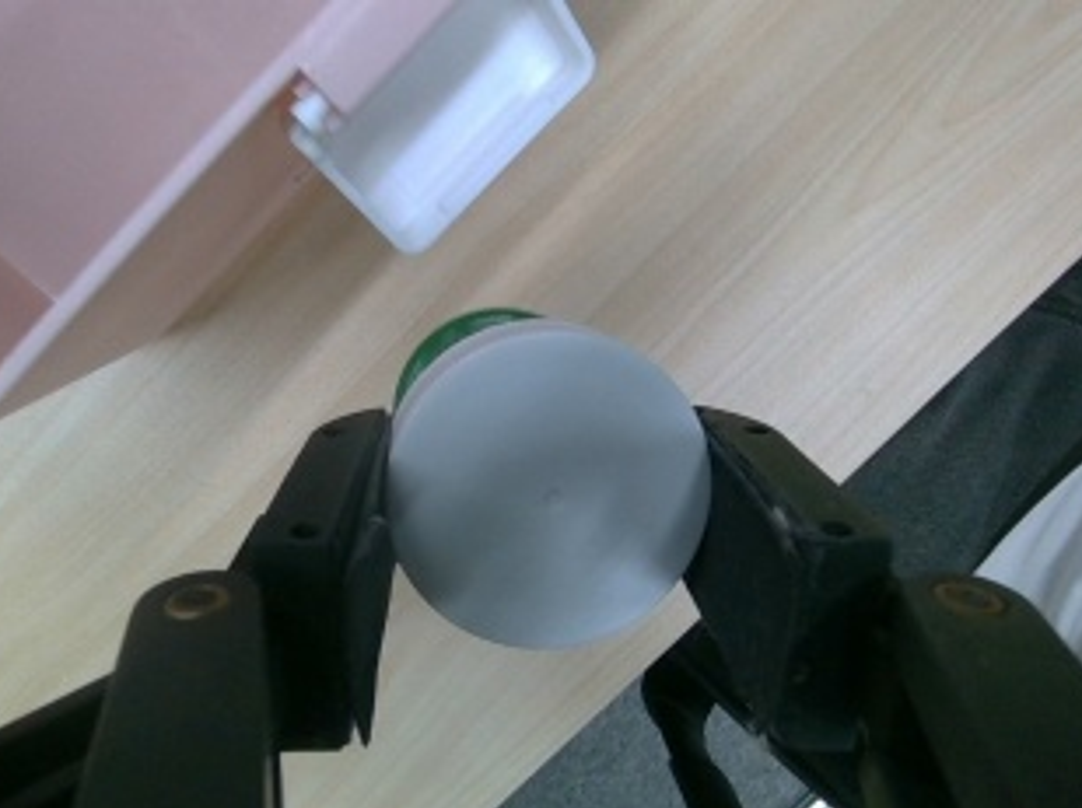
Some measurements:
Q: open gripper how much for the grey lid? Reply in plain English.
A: I'd say 36 mm.
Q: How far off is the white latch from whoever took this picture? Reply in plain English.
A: About 125 mm from the camera.
